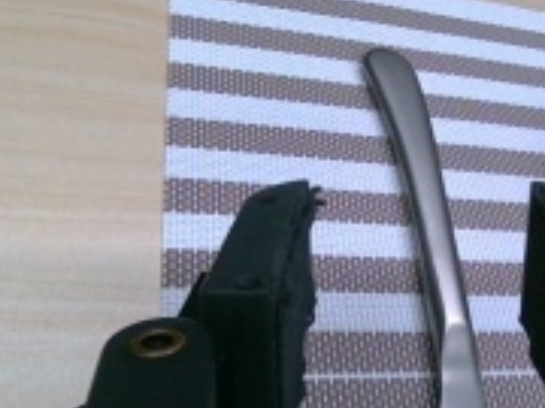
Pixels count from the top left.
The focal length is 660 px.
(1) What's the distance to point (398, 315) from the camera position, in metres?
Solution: ~0.174 metres
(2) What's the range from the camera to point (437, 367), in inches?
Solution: ~6.6 inches
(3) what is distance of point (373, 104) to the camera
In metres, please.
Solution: ~0.218 metres
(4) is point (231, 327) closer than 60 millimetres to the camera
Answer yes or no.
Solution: No
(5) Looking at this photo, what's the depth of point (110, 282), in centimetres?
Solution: ~16.7 centimetres
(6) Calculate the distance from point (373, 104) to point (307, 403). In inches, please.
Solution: ~4.1 inches
